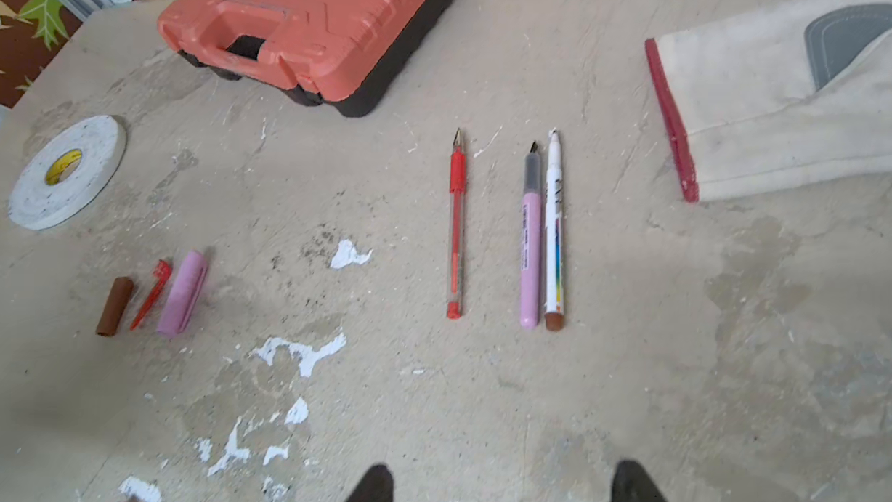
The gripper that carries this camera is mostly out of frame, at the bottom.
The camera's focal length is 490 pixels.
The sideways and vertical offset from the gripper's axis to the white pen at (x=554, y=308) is 0.03 m to the right and 0.08 m down.
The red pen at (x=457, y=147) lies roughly 0.27 m from the fingertips.
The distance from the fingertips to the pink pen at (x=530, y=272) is 0.19 m.
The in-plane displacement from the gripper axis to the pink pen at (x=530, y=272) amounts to 0.02 m to the right and 0.07 m down.
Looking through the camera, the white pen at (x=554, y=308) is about 0.27 m away.
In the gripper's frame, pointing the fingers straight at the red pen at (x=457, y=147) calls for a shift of 0.02 m to the left and 0.03 m down.
